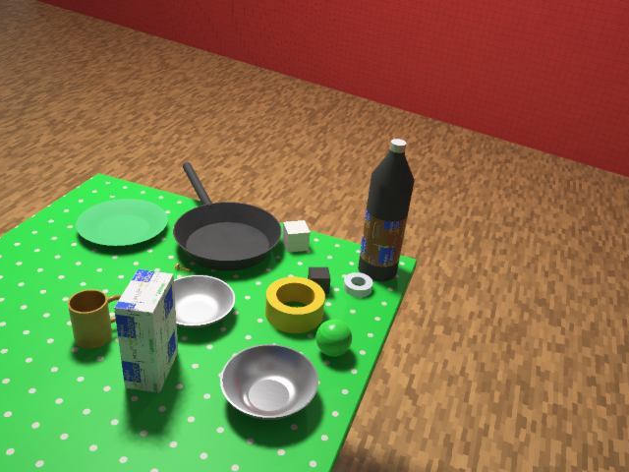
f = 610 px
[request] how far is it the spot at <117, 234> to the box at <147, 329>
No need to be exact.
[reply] 50 cm.
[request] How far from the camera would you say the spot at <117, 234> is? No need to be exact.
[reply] 139 cm.
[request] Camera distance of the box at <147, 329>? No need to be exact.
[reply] 95 cm.
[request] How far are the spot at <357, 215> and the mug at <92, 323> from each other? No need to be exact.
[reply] 183 cm.
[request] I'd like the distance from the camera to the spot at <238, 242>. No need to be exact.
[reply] 140 cm.
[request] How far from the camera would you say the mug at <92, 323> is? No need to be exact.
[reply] 107 cm.
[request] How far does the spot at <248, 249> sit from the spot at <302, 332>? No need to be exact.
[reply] 29 cm.
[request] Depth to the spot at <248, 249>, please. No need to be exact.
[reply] 138 cm.
